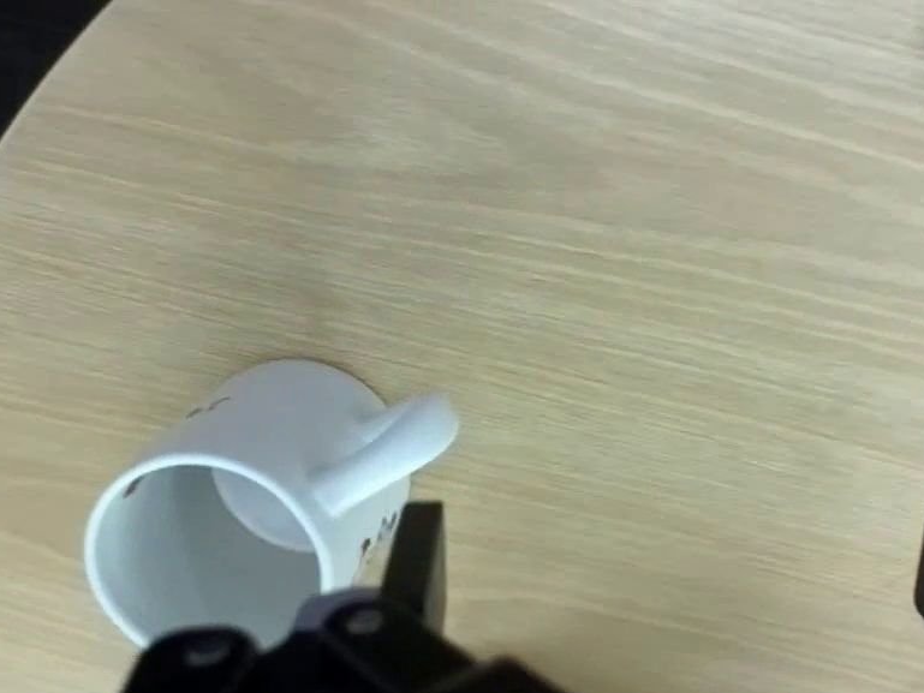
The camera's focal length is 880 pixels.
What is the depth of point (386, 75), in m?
0.344
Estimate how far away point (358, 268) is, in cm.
37.1
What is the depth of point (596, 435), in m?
0.385
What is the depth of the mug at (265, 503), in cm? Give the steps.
True size: about 13.4 cm
Endpoints: (119, 629), (384, 403)
Size in the image = sqrt((384 - 119)^2 + (629 - 403)^2) = 348 px
Distance = focal length * true size / size in the image = 880 * 13.4 / 348 = 33.9 cm
